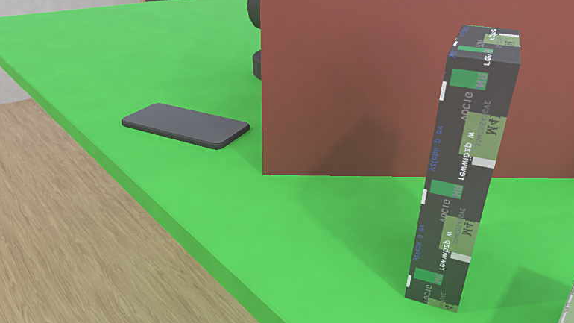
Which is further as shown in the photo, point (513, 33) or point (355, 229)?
point (355, 229)

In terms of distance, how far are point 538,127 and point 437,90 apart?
118 millimetres

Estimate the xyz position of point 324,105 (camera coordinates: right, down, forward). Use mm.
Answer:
(38, -56, 471)

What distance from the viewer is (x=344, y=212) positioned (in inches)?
17.61

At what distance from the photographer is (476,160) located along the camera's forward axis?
0.281m

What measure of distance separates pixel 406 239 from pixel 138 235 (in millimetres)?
1629

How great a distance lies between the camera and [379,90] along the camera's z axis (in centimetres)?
46.3

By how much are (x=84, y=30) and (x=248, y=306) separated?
3.057ft

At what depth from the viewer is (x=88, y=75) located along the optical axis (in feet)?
2.616

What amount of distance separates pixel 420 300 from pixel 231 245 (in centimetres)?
16.0

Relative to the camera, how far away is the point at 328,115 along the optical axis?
0.476m

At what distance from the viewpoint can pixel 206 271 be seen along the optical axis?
1684 millimetres

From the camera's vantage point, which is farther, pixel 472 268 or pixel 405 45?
pixel 405 45

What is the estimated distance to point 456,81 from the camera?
0.266 meters

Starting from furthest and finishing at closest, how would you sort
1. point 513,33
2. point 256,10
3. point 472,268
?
point 256,10 > point 472,268 > point 513,33

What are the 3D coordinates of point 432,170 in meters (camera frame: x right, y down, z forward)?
(0.092, 0.006, 0.295)

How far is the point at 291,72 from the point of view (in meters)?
0.455
